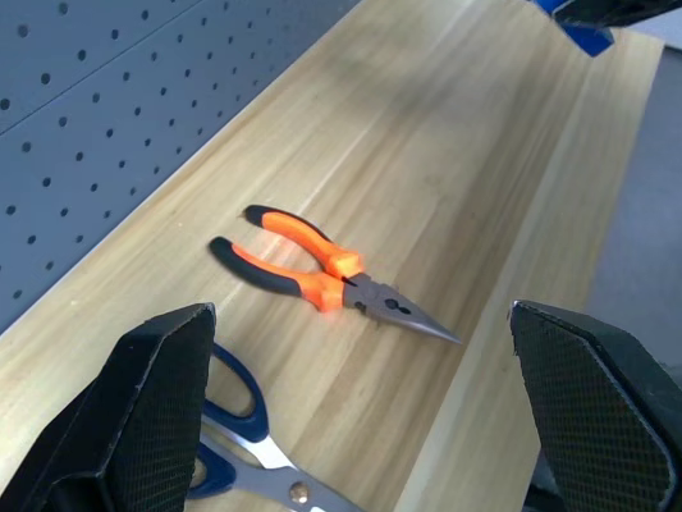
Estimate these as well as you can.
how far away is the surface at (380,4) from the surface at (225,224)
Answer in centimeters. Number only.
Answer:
32.3
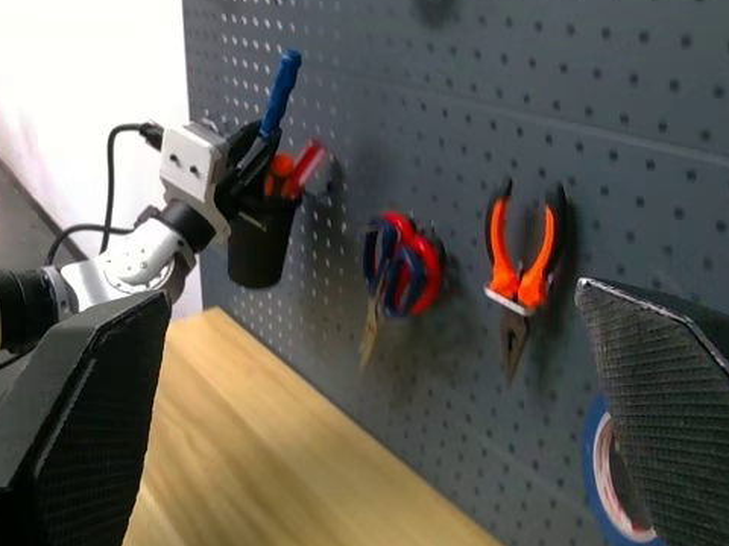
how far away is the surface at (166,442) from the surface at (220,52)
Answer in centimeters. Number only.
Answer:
46.8
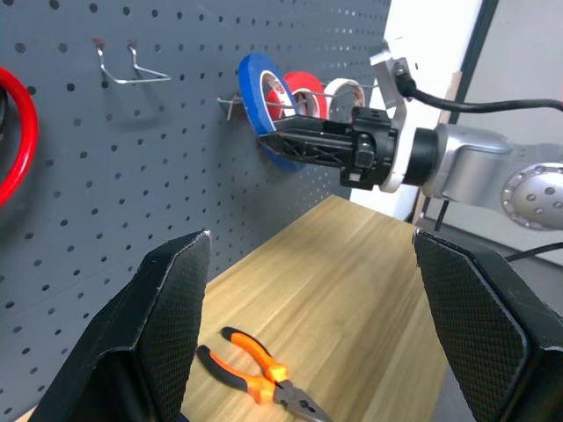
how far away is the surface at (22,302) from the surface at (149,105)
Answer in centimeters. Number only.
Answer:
18.9
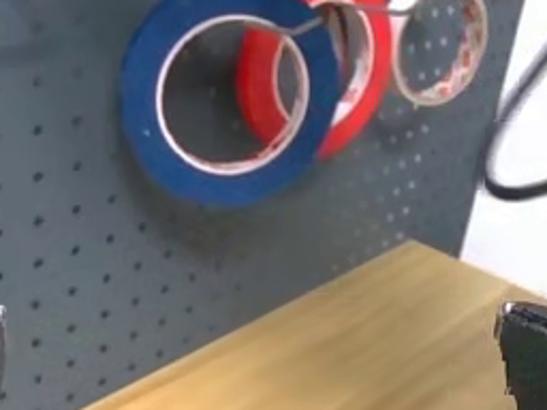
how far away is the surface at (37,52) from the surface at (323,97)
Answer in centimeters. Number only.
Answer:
16.3
